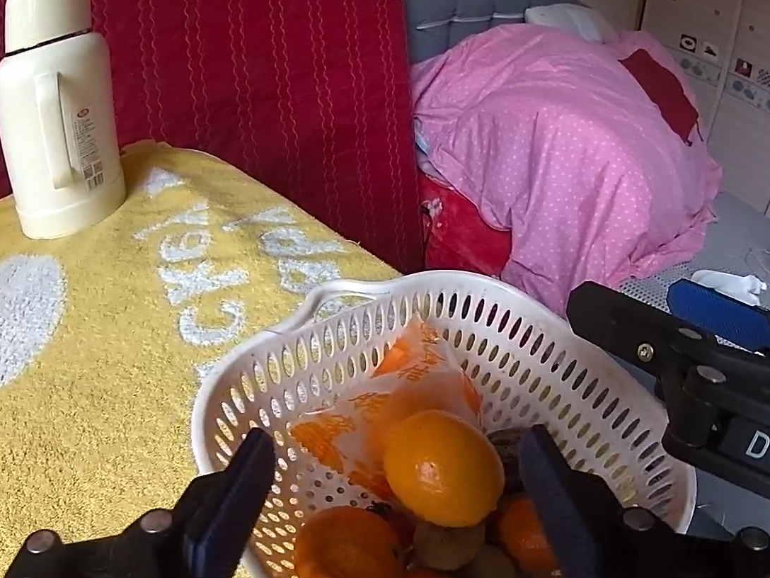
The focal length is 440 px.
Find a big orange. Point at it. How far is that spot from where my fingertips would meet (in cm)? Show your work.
Where the fingertips would meet: pixel (395, 433), depth ≈ 13.1 cm
Big orange: pixel (445, 469), depth ≈ 13.5 cm
Ahead = object depth - fingertip depth = 13.5 - 13.1 = 0.4 cm
Right of the fingertips ≈ 1.6 cm
Down from the fingertips ≈ 1.4 cm
Straight-line distance = sqrt(ahead^2 + right^2 + down^2) = sqrt(0.4^2 + 1.6^2 + 1.4^2) = 2.2 cm
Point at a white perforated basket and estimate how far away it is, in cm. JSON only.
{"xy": [472, 290], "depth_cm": 21.8}
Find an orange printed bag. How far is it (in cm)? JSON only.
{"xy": [401, 375], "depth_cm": 18.1}
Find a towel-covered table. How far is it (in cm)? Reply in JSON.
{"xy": [46, 418], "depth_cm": 18.8}
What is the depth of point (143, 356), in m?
0.237
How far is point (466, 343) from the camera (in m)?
0.230
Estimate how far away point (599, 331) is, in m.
0.130
